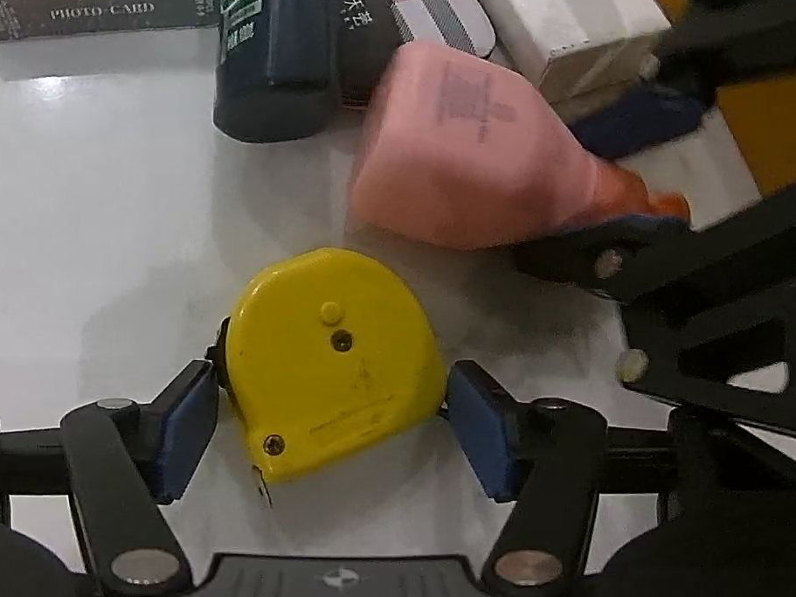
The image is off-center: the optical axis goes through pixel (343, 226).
Determine the 3D coordinates of the yellow tape measure in the camera frame, defined as x right, y down, z forward, and express them in millimeters.
Answer:
(-2, 30, 141)
